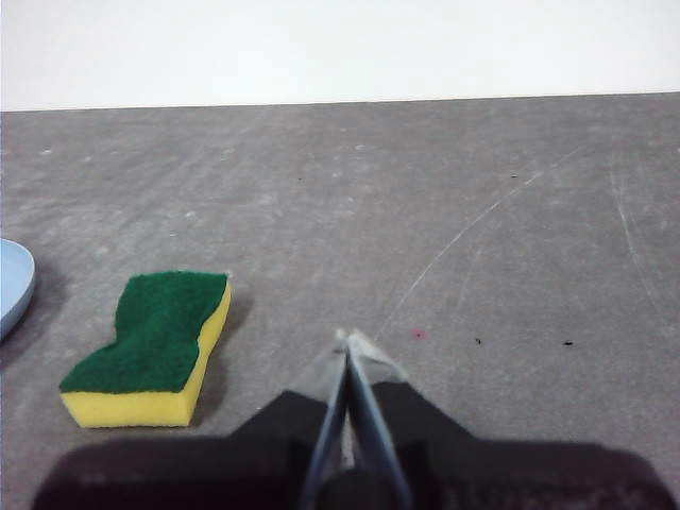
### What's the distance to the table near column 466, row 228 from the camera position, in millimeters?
approx. 415 millimeters

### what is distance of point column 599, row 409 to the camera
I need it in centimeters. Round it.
approx. 26 centimeters

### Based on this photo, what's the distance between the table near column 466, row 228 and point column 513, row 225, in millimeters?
approx. 40 millimeters

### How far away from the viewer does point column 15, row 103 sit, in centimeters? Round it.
approx. 83 centimeters

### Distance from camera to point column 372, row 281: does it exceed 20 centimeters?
yes

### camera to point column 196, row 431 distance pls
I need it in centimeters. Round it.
approx. 26 centimeters

